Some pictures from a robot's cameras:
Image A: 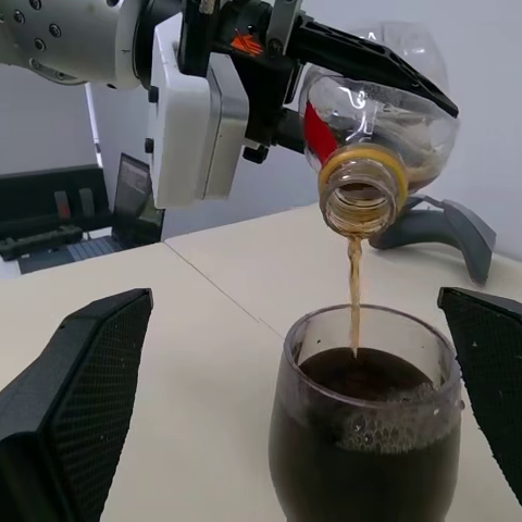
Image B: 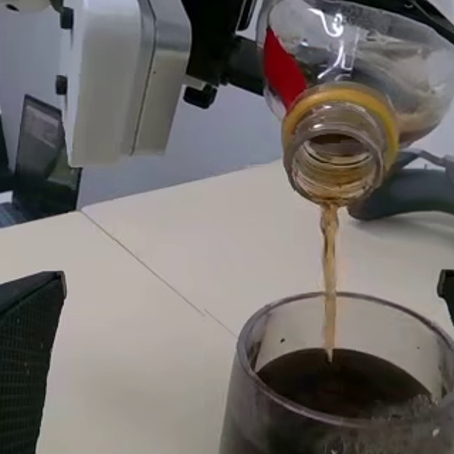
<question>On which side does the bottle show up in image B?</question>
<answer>right</answer>
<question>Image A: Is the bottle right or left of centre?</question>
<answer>right</answer>
